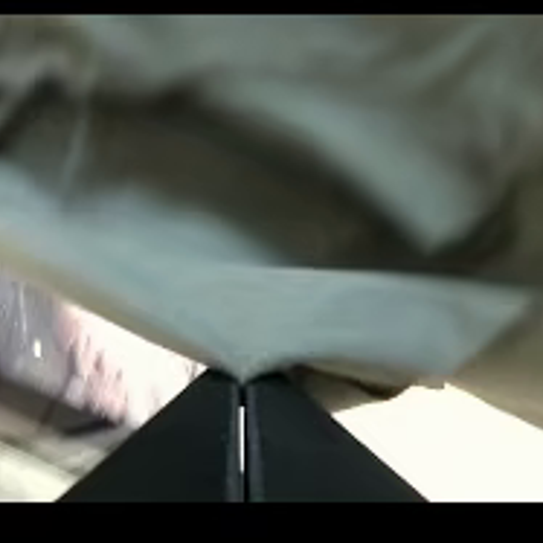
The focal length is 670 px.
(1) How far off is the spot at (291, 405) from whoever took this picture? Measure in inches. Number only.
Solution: 5.1
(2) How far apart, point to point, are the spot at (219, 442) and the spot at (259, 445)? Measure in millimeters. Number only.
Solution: 7
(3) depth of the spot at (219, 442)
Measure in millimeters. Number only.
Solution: 114
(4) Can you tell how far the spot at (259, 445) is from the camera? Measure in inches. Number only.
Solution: 4.5
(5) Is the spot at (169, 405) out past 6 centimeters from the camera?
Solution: Yes
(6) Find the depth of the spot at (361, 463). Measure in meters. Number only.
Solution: 0.107
